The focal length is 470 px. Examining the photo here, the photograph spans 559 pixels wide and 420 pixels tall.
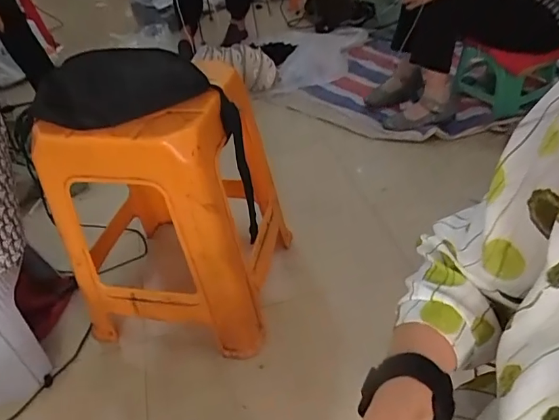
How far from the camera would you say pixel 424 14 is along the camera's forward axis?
124.0 cm

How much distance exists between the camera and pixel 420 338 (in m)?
0.35

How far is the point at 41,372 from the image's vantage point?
36.88 inches

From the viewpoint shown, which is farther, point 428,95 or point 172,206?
point 428,95

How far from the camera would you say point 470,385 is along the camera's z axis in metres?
0.38

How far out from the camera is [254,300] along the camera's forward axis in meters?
0.91

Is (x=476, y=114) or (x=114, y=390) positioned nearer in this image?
(x=114, y=390)

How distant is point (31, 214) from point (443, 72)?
4.242ft

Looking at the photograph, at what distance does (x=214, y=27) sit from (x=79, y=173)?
2.16 m

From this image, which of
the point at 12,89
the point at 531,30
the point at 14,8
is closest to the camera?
the point at 531,30

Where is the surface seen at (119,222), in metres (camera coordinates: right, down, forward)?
(-0.405, 0.032, 1.174)

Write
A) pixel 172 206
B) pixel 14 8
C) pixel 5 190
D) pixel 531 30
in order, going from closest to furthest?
pixel 172 206, pixel 5 190, pixel 531 30, pixel 14 8

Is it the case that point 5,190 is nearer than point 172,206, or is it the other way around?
point 172,206

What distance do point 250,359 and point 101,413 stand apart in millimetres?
298

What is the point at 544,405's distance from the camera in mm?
279

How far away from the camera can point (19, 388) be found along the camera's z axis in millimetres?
928

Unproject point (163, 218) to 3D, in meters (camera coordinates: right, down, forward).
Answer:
(-0.312, 0.024, 1.245)

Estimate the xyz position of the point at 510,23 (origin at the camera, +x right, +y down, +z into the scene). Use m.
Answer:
(0.594, -0.479, 1.197)

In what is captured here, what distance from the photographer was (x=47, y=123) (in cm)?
72.2

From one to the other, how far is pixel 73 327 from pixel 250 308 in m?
0.45

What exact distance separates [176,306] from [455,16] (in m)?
1.00

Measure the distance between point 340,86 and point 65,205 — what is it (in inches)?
47.91

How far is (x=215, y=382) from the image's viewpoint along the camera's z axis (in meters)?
0.91
